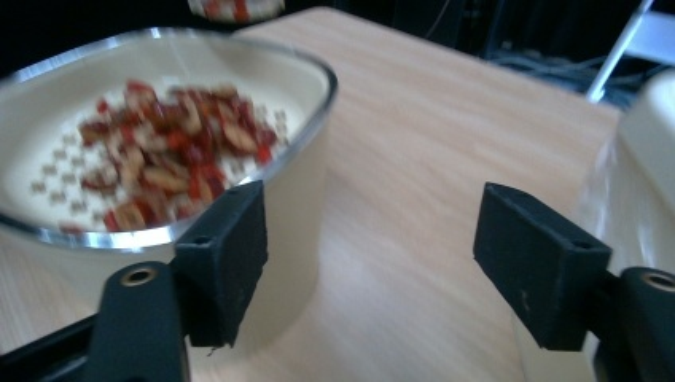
So how far away from us is point (228,169) in this picture in inches? A rough figure will do. Leave out the unit.
6
I want the one farther from the camera, point (209,150) or point (608,260).
point (209,150)
In this picture, how far from the camera is point (648,320) in inches? A rough figure will do. Leave out the unit.
2
Find the distance between point (285,137) and the camera. I need it in inches. A rough figure will do. Leave out the unit.
7
the depth at point (257,91) in inches? A rough figure will do. Leave out the unit.
8
Estimate how far from the lens point (354,156) is. I need it in inches. A rough figure will do. Leave out the unit.
13
